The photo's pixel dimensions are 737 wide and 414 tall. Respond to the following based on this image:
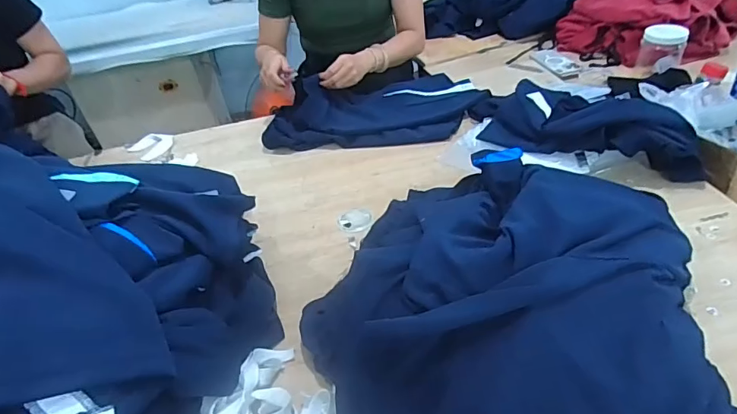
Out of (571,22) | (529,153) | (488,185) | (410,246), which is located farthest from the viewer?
(571,22)

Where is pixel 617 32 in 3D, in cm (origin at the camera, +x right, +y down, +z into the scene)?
(65.6, -46.1, 122.4)

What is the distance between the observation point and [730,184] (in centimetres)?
77.6

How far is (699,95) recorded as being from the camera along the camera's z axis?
0.804 meters

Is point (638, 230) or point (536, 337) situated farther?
point (638, 230)

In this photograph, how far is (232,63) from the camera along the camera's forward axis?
2334mm

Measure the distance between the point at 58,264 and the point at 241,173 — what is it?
54.7 cm

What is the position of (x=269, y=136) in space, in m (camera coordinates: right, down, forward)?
(-0.226, -0.161, 1.045)

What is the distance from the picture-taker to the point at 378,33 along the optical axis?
126.0cm

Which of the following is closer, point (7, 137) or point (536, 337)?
point (536, 337)

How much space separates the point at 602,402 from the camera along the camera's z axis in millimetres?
432

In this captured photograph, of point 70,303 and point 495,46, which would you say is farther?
point 495,46

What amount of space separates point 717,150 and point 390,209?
1.914 feet

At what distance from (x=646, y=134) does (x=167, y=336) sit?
2.489 ft

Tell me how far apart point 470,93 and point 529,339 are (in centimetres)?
71.6

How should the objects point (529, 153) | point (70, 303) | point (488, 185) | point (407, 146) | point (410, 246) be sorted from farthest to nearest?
point (407, 146)
point (529, 153)
point (488, 185)
point (410, 246)
point (70, 303)

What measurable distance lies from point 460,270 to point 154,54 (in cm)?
182.9

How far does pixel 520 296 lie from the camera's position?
0.472 m

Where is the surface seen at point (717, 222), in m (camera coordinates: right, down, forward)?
(0.531, 0.024, 0.706)

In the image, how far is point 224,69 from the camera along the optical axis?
2.354 meters

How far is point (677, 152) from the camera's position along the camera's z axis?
76.4 centimetres

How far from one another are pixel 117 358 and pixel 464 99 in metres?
0.848

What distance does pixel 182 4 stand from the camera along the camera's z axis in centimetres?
222.8
